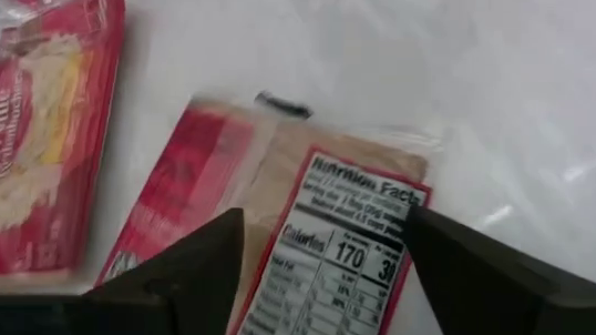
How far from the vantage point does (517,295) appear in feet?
0.207

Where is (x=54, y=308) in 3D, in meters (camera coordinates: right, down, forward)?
(-0.024, 0.014, 0.034)

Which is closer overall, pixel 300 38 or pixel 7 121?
pixel 300 38

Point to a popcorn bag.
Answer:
[318,247]

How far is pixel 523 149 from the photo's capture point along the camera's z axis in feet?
0.332

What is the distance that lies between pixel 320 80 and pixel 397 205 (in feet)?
0.179

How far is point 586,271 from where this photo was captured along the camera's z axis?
9.0cm

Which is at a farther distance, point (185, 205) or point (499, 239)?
point (185, 205)

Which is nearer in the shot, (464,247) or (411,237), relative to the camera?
(464,247)

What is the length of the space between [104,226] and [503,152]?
15.5 centimetres

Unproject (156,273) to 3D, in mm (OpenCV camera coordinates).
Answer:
(-25, 19, 64)

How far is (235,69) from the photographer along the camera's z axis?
0.490ft

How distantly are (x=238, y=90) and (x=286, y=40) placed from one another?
28mm

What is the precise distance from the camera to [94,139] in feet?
0.524

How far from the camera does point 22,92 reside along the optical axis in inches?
7.06

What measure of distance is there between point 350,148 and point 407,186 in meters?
0.021

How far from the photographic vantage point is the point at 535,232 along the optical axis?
0.311ft

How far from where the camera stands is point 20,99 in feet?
0.585
